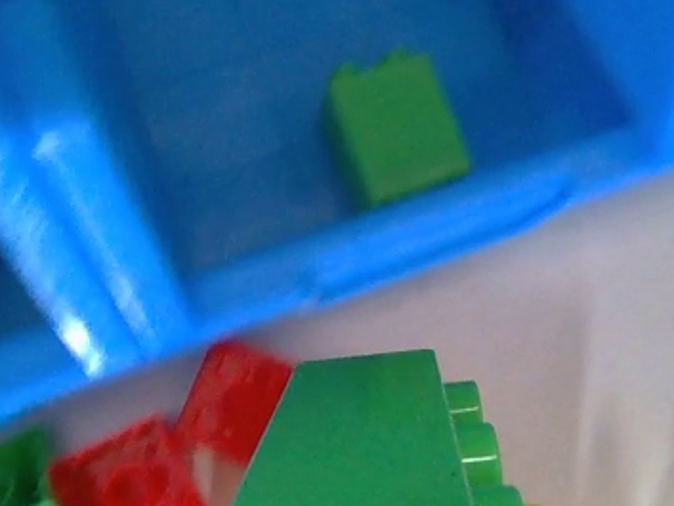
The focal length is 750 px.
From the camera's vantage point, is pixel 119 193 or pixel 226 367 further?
pixel 226 367

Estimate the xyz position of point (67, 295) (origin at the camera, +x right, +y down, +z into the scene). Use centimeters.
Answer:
(-5.3, 0.8, 15.4)

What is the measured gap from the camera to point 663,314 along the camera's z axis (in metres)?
0.247

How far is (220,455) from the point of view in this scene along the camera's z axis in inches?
8.25

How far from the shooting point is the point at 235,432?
0.690 feet

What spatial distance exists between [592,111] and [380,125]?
0.205 ft

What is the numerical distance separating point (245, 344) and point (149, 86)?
8.7 cm

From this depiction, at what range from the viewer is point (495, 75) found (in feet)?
0.830

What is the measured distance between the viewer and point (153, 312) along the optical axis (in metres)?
0.167

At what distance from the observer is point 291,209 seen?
239mm

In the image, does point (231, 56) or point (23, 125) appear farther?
point (231, 56)

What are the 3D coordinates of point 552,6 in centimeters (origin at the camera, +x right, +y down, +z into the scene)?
(6.4, -7.3, 22.0)

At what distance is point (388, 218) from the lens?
7.39 inches

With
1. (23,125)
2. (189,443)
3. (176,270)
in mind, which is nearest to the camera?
(23,125)

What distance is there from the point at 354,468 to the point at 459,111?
0.193 metres

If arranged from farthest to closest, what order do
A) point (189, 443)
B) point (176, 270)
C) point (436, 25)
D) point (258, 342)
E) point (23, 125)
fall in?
point (436, 25) > point (258, 342) > point (189, 443) > point (176, 270) > point (23, 125)

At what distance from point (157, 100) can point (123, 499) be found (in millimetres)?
120

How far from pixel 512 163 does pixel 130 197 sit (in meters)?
0.100

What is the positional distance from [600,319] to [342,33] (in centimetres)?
12.9

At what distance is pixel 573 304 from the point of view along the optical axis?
0.245m

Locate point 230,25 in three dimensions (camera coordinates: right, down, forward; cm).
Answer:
(-3.4, -7.4, 25.0)

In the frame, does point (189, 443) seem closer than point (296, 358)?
Yes

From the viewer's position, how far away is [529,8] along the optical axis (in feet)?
0.765
